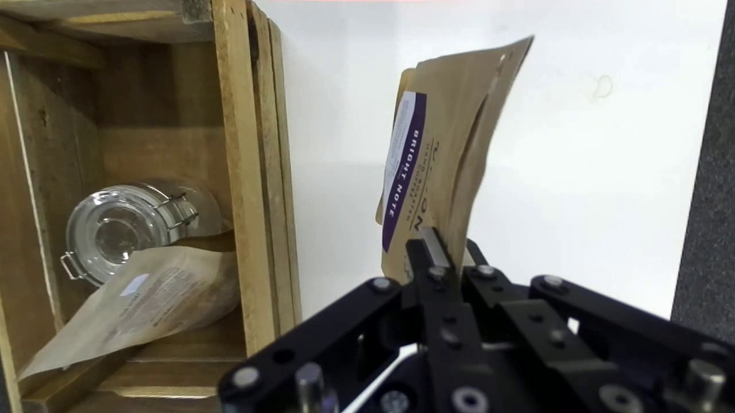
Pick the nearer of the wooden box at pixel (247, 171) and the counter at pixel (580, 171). The wooden box.
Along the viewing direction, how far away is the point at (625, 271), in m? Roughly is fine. 0.42 m.
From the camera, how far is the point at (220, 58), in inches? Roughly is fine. 11 in.
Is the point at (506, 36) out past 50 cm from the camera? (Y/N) N.
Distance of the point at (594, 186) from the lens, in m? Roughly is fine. 0.41 m.
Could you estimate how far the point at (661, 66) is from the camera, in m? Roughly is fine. 0.38 m.
